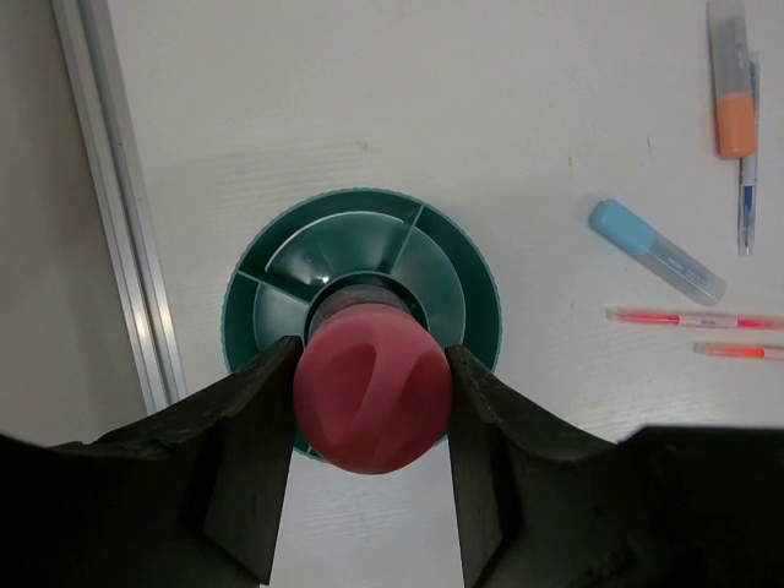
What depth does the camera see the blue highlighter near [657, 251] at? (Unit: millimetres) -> 349 millimetres
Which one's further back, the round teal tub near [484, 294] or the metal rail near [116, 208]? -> the metal rail
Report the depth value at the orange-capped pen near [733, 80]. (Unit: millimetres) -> 356 millimetres
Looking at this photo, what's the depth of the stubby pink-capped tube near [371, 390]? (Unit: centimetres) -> 12.1 centimetres
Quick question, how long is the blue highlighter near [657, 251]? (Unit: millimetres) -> 120 millimetres
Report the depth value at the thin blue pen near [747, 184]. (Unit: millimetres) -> 367 millimetres
